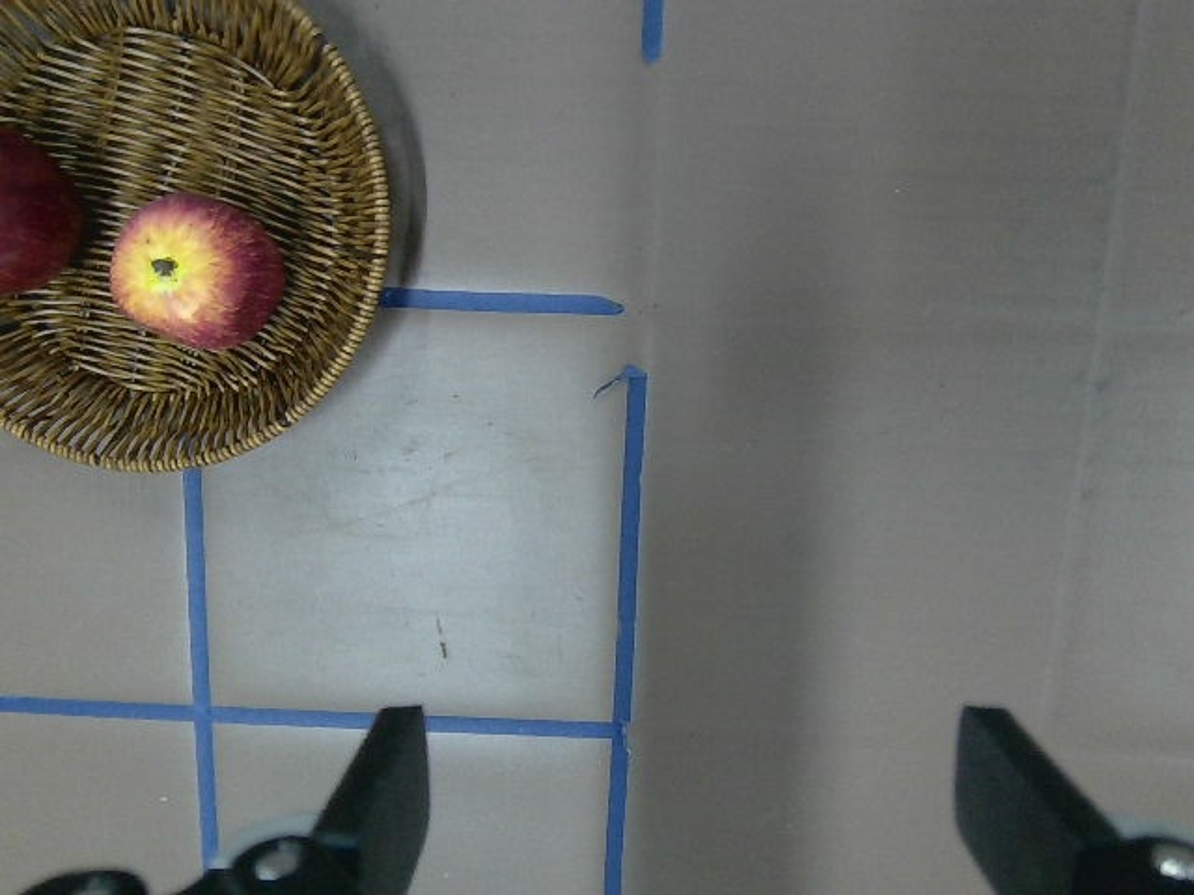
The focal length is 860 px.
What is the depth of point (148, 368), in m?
0.447
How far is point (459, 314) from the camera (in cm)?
44.7
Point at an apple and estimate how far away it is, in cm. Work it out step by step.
Position in the image: (196, 269)
Edges: (175, 340), (221, 202)
Span in pixels = √((221 - 175)² + (340 - 202)²) = 145 px
True span ≈ 6.5 cm
Depth = focal length · true span / span in pixels = 860 · 6.5 / 145 = 38.6 cm
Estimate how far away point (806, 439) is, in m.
0.456
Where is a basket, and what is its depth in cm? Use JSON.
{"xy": [280, 112], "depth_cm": 42.6}
